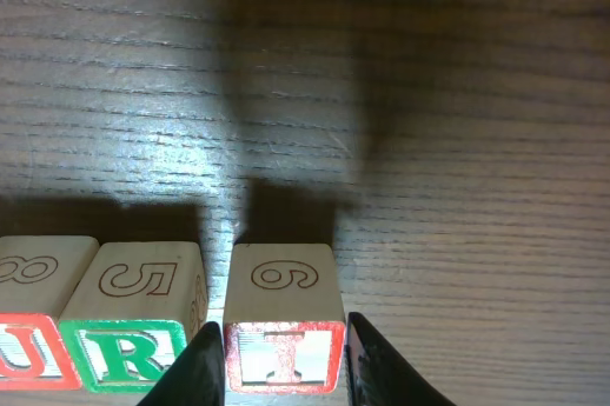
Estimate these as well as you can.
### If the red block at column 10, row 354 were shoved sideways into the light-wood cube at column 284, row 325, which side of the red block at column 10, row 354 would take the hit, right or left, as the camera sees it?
Right.

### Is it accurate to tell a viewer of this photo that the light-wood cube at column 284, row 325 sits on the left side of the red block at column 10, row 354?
No.

